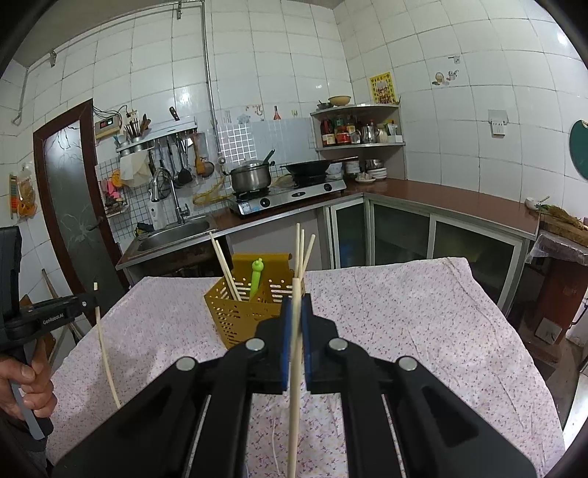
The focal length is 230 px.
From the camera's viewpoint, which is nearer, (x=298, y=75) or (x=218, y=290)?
(x=218, y=290)

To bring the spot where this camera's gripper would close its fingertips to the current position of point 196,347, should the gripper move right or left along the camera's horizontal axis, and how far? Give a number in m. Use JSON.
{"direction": "left", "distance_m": 0.199}

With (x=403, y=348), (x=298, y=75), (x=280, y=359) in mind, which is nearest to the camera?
(x=280, y=359)

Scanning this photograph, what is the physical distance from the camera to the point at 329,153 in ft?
6.065

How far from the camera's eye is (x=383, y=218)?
1389 mm

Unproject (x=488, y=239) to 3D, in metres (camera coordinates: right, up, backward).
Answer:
(0.886, 0.008, -0.750)

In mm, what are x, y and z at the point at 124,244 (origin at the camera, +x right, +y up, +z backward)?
(-1257, -19, -1325)

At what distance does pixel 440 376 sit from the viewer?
0.249 meters

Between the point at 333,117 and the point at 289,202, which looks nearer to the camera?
the point at 289,202

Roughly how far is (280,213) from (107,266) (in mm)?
1440

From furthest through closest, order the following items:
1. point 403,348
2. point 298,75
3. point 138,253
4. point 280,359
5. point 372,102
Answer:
1. point 372,102
2. point 298,75
3. point 138,253
4. point 403,348
5. point 280,359

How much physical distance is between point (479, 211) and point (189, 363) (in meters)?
1.198

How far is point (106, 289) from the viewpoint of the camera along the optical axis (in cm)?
135.1

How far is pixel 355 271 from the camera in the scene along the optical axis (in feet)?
1.889

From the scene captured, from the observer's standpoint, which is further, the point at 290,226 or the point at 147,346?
the point at 290,226

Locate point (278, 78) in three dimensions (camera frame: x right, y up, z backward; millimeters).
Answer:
(-136, 1334, -1492)

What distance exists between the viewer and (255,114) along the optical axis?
1.517 meters

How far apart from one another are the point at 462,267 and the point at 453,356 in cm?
30.0

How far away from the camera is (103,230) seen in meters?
1.222

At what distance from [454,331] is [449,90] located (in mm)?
1588

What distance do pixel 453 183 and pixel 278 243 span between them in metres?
1.316

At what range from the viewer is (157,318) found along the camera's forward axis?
480mm

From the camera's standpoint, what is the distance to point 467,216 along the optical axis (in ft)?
2.635

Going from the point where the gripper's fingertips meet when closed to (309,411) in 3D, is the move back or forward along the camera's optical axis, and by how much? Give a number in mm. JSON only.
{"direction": "forward", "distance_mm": 125}

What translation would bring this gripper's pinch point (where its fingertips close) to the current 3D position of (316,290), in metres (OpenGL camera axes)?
(0.052, -0.081, -0.404)

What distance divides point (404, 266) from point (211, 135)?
4.888 feet

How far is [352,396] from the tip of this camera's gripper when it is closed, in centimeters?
7.7
